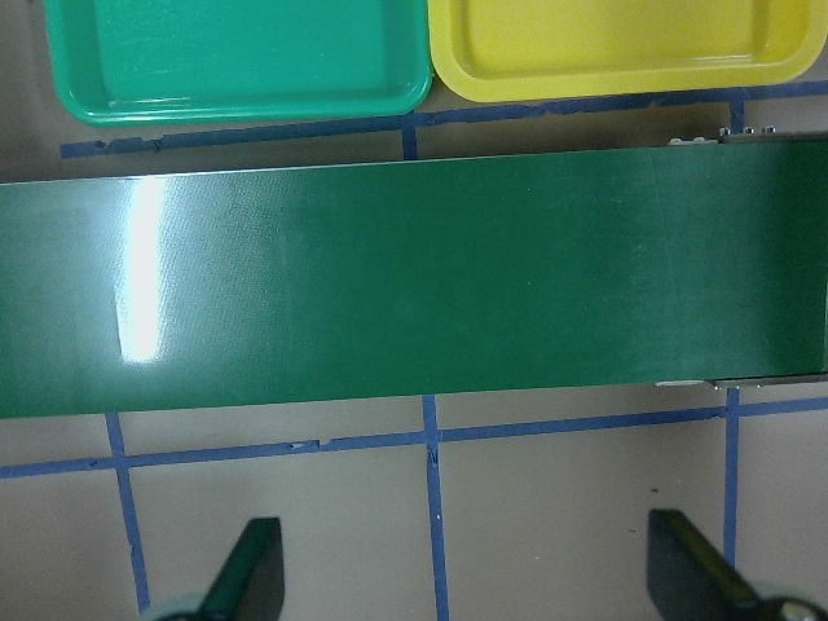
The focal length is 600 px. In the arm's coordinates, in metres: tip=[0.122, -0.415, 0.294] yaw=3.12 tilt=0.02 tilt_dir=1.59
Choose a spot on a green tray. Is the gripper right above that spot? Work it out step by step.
Green tray: pixel (133, 61)
Spot straight below the gripper: (436, 359)
Gap right in the picture: about -0.206 m
Gap up in the picture: about 0.204 m
Picture right, in the arm's axes = (cos(yaw), sin(yaw)) = (cos(3.12), sin(3.12)) = (-1.000, 0.022)
Picture up, in the arm's axes = (-sin(yaw), cos(yaw)) = (-0.022, -1.000)
Move = gap right * picture right + gap up * picture up = -0.206 * (-1.000, 0.022) + 0.204 * (-0.022, -1.000) = (0.202, -0.209) m
Goal = tip + move = (0.122, -0.415) + (0.202, -0.209) = (0.324, -0.624) m
Distance to move = sqrt(0.202^2 + (-0.209)^2) = 0.291 m
Lined up (within 0.02 m)? 0.291 >= 0.02, so no
